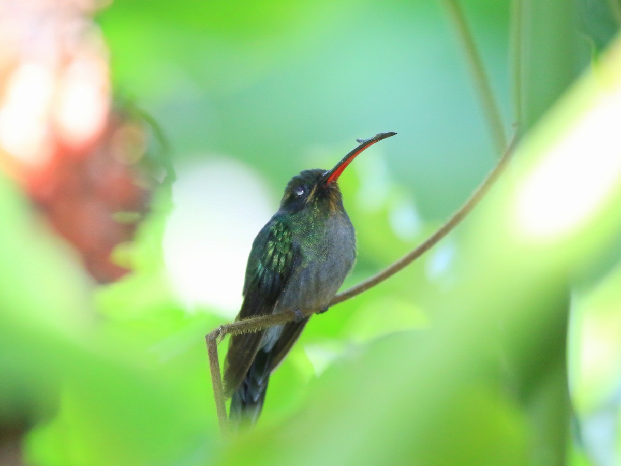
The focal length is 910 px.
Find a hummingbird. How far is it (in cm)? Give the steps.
Pixel: (291, 279)
Edge pixels: (231, 420), (357, 140)
Apparent size = √((357 - 231)² + (420 - 140)²) = 307 px
Real size ≈ 11.0 cm
Distance from the camera = focal length × real size / apparent size = 910 × 11.0 / 307 = 32.6 cm
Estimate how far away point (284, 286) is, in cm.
32.8
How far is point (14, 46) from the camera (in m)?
0.310
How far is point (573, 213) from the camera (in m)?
0.146
